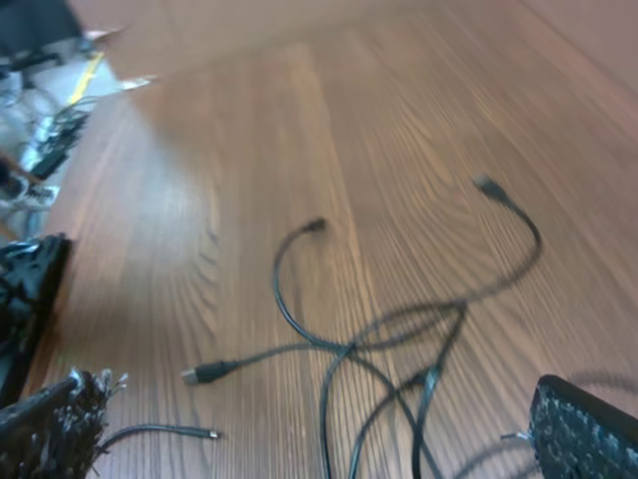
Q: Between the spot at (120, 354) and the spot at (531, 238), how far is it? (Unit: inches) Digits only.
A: 16.9
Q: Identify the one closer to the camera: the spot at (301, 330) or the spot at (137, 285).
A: spot at (301, 330)
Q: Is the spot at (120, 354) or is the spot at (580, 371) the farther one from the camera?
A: spot at (120, 354)
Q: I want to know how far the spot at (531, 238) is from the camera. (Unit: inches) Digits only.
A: 16.7
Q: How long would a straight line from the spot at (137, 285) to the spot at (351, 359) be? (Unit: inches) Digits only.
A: 10.6
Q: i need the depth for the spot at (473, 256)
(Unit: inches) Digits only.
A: 16.7
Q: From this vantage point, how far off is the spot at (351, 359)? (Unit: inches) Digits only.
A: 15.0
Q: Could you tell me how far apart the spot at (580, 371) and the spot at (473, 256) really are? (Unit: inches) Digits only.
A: 5.3
